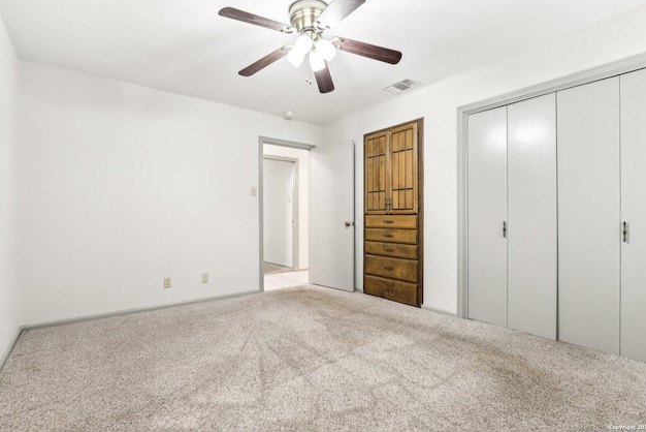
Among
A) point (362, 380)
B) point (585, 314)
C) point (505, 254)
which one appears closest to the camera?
point (362, 380)

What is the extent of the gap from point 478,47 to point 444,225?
5.55 feet

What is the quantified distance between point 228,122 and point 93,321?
105 inches

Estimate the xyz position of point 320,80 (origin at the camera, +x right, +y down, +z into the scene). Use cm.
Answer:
(-2, -108, 260)

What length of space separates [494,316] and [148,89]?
14.1 feet

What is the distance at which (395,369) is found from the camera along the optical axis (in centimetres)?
216

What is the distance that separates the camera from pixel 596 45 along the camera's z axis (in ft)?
8.02

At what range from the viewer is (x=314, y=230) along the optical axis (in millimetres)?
5015

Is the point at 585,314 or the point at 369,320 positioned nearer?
the point at 585,314

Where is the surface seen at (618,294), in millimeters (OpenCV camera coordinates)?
(2139, 563, 2359)

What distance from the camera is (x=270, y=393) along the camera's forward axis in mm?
1864

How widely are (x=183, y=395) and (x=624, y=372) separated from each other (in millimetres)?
2743

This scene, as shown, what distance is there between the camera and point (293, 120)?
4809 mm

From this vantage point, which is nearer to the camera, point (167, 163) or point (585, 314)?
point (585, 314)

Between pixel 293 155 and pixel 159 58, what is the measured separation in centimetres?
339

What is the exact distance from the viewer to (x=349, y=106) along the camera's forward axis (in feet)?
14.1

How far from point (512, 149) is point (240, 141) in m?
3.13

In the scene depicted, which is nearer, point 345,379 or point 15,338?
point 345,379

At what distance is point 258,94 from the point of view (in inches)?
150

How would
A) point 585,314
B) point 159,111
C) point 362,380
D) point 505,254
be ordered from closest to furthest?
point 362,380
point 585,314
point 505,254
point 159,111

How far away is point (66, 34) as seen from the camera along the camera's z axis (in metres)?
2.55

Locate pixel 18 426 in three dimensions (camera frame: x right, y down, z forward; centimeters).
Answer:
(-148, 102, 157)

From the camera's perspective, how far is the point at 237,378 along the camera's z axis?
2.04m
